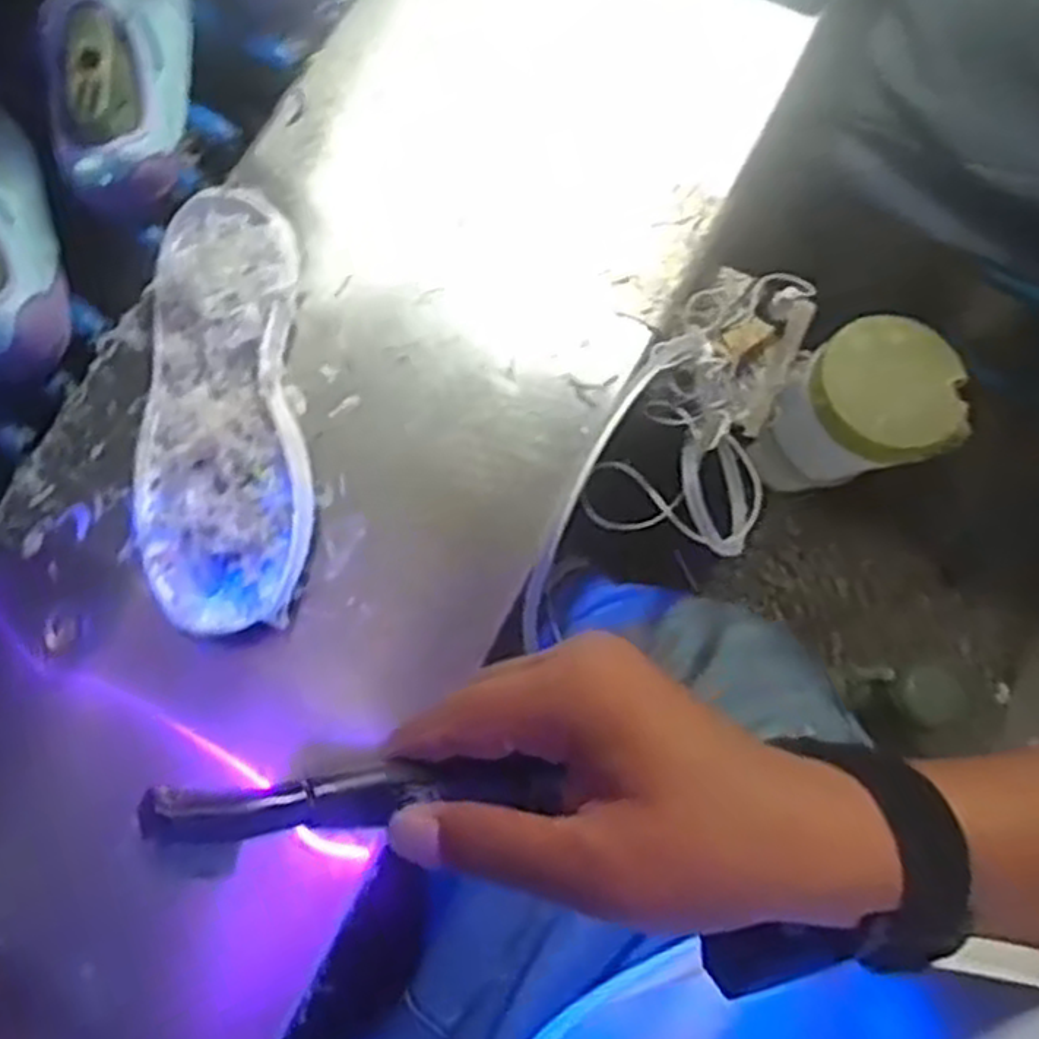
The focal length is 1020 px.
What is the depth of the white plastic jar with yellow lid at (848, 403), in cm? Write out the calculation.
Edge pixels: (758, 434), (970, 434)
True size ≈ 11.6 cm
Size in the image = 970 - 758 = 212 px
Distance = focal length × true size / size in the image = 1020 × 11.6 / 212 = 55.8 cm
